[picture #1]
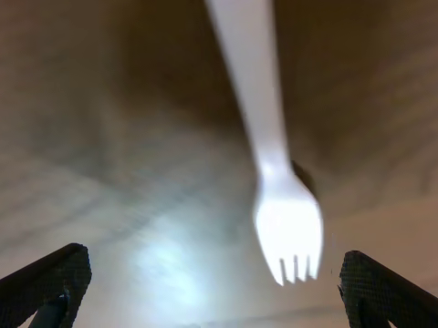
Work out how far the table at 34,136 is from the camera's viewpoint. Roughly 4.3 inches.
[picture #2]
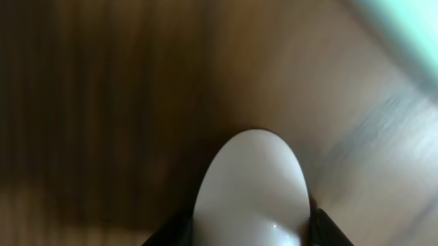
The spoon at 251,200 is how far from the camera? Roughly 3.3 inches.
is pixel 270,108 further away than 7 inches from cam Nope.
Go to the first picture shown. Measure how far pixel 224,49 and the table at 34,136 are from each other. Roughly 3.1 inches.
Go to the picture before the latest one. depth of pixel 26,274 Roughly 2.9 inches.
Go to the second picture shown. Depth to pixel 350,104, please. Roughly 3.2 inches.
